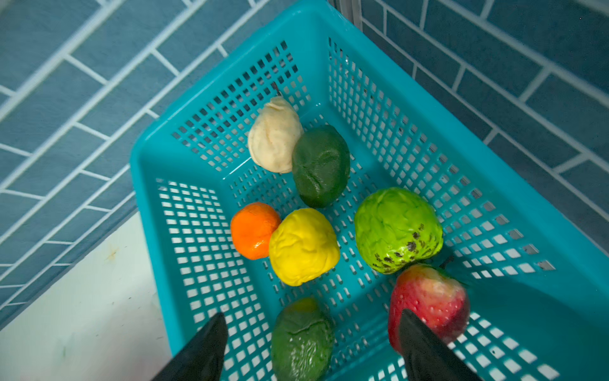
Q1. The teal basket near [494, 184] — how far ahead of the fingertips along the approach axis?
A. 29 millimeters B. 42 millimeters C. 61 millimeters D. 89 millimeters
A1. C

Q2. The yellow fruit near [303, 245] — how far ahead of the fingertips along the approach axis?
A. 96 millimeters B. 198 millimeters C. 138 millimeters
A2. A

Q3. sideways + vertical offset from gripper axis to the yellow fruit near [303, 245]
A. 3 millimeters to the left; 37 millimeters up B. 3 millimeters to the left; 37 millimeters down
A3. B

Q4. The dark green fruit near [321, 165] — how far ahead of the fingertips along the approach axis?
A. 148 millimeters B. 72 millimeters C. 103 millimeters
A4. A

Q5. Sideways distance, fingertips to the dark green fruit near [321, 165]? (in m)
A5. 0.016 meters to the right

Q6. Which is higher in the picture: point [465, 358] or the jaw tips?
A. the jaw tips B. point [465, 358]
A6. A

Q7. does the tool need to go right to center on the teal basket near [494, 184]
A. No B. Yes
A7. B

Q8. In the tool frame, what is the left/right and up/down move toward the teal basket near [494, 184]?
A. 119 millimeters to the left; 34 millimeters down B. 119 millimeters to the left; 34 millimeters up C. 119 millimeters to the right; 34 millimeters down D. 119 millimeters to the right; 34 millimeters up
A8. D

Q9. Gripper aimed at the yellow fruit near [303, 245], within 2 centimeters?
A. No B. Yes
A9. A

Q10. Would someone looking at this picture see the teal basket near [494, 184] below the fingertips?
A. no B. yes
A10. A

